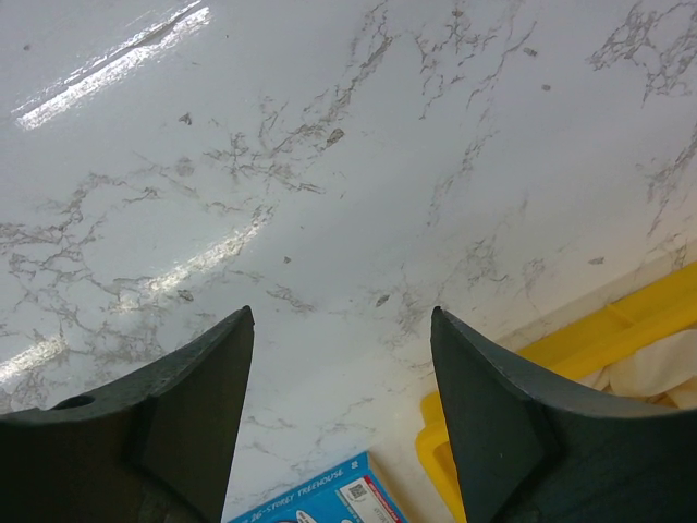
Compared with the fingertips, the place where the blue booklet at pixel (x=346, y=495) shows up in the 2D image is lower.
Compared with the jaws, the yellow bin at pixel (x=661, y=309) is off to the right.
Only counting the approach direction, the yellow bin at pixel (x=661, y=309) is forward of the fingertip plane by 3.5 in.
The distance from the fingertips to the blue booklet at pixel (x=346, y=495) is 11.0 in.
